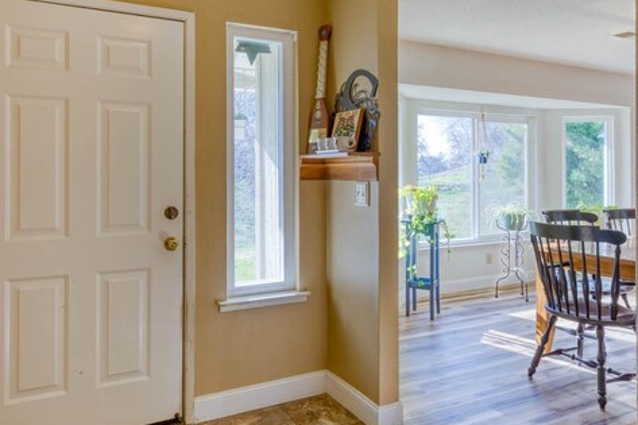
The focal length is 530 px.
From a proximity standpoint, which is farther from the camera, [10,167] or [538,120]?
[538,120]

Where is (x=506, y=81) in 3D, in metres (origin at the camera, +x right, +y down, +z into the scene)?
(1.70, -1.19, 4.65)

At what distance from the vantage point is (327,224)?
2906 millimetres

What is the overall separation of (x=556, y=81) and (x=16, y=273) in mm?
4677

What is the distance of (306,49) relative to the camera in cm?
282

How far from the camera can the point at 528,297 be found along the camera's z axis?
5.17m

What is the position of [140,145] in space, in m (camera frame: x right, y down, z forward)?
(-0.82, -0.31, 2.49)

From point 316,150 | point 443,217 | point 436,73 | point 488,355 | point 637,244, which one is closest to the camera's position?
point 637,244

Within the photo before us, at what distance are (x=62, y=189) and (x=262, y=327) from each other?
1.15m

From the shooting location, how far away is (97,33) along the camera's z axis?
7.84 ft

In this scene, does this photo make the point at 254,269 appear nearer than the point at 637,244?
No

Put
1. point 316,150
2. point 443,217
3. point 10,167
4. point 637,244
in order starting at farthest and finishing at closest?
point 443,217 → point 316,150 → point 10,167 → point 637,244

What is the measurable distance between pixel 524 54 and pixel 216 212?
333 centimetres

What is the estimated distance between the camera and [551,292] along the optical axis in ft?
9.53

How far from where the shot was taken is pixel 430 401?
2.80 m

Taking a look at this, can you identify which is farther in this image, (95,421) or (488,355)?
(488,355)

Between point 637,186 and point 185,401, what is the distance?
2206mm

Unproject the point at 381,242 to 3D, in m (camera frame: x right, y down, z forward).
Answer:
(0.29, 0.14, 2.46)

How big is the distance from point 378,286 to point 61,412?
4.91ft

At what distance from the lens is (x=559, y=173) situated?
5782 mm

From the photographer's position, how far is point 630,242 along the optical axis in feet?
12.1

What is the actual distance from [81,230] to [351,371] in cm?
146

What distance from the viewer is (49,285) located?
93.2 inches
